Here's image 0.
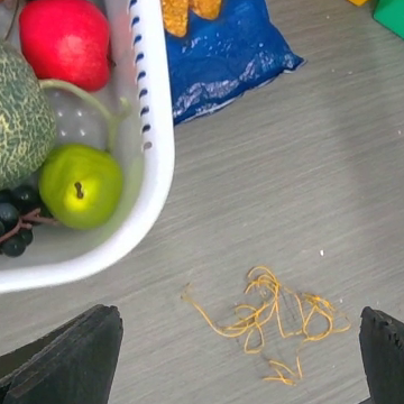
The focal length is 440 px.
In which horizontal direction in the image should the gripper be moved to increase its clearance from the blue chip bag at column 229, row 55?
right
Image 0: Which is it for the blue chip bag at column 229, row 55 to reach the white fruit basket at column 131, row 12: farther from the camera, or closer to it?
closer
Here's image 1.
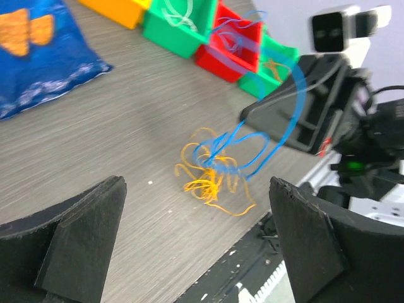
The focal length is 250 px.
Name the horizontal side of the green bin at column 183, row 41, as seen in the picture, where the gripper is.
right
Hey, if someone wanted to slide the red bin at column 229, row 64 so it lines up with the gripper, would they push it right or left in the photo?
left
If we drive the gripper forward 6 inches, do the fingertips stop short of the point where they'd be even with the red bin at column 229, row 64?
yes
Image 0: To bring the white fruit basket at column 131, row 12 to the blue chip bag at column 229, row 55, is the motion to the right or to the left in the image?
right
